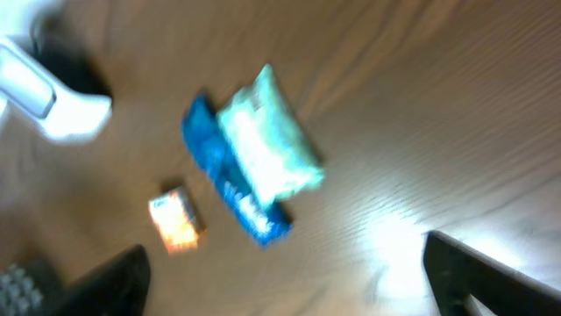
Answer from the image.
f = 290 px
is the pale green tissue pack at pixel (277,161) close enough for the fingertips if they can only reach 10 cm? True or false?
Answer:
false
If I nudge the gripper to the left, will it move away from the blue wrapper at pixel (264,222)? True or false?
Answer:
false
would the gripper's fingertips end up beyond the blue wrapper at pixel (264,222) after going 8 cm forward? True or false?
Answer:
false
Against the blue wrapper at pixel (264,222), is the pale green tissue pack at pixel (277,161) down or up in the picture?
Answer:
up
